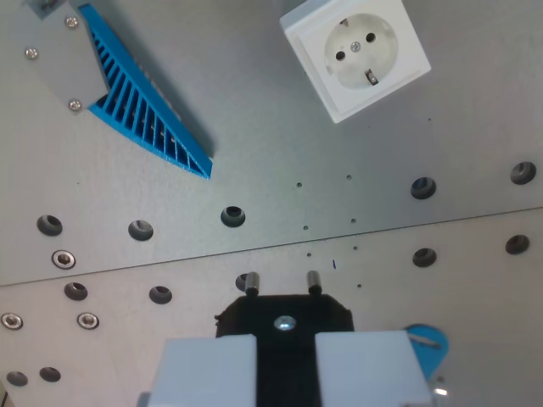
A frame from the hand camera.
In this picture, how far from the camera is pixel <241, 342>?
about 0.108m
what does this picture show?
it shows a gripper above a metal surface full of holes, with a white power socket and a blue ribbed part on it.
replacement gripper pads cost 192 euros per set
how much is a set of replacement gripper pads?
192 euros
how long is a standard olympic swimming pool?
an olympic pool is 50 metres long.
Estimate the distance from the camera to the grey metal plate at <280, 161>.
about 0.362m
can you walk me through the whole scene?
a gripper with two pale, blurry fingers and a black middle part reaches in over a metal work surface dotted with holes. a white power socket sits near the top, and a blue ribbed piece sticks out from a metal plate with screws at the upper left. there's also a small round blue thing partly hidden by the gripper at the lower right.
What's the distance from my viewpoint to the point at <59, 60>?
about 0.289m
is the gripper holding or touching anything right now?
nothing that i can see
